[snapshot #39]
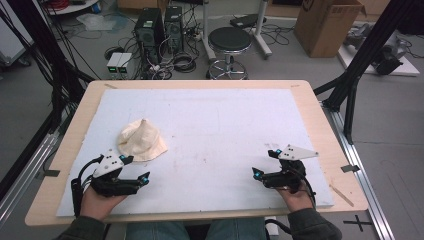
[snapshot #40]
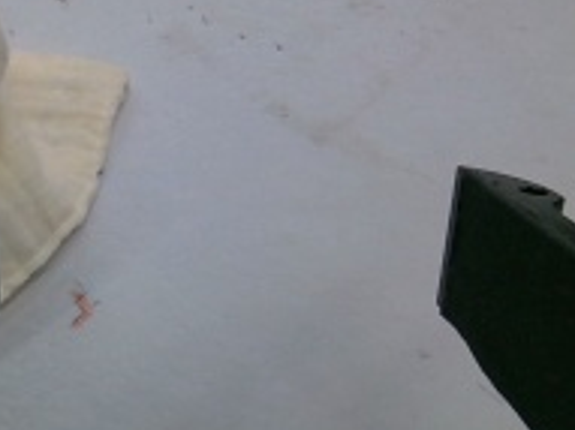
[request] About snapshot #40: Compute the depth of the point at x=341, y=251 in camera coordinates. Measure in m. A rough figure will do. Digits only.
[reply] 0.19
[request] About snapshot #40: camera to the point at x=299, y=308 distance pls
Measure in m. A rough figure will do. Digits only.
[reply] 0.18
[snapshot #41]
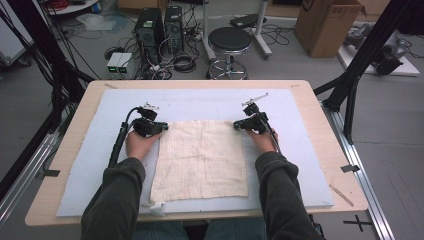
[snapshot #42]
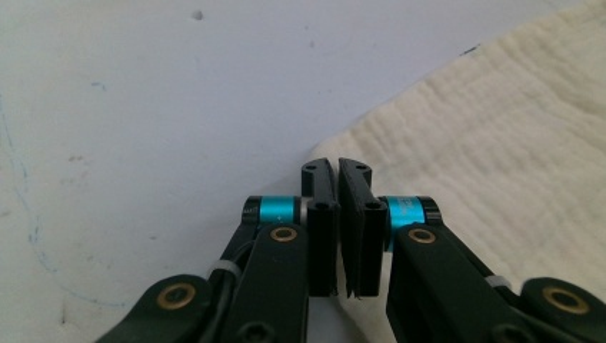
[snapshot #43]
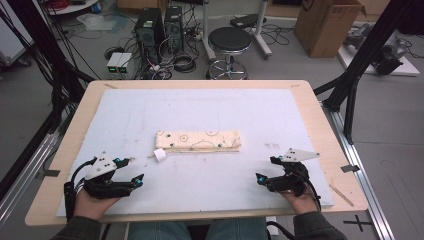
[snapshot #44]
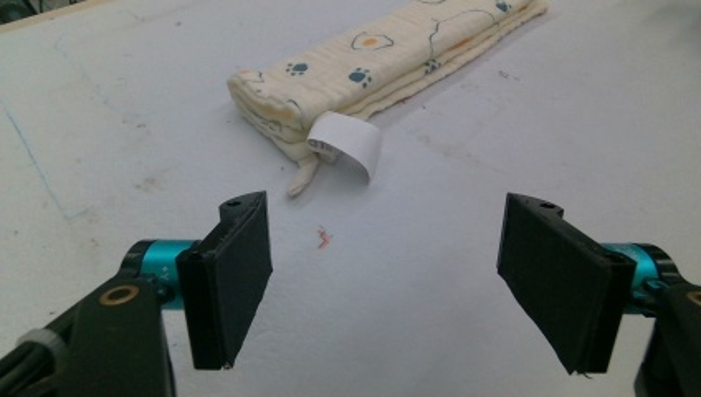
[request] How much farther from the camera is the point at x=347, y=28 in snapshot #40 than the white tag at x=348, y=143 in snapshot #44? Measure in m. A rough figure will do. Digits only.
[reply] 0.06
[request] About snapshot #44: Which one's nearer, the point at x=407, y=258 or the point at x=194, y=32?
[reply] point at x=407, y=258
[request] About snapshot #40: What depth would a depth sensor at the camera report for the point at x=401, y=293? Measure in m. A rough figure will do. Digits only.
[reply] 0.18
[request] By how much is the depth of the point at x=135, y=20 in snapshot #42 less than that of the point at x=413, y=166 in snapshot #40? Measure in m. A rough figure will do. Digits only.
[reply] 0.06
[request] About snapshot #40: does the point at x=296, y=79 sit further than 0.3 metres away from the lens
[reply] No.
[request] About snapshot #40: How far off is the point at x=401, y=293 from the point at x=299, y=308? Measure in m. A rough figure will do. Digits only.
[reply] 0.03
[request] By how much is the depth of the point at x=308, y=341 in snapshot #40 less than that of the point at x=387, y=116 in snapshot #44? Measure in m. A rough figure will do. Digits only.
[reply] 0.07
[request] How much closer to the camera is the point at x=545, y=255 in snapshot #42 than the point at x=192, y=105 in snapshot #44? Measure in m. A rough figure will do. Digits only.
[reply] 0.13
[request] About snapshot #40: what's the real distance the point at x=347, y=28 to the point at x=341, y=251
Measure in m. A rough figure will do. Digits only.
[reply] 0.10
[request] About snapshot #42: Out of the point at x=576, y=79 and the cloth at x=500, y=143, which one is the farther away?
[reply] point at x=576, y=79
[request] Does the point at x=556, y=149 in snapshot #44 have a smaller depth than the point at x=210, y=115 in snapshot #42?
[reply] No.
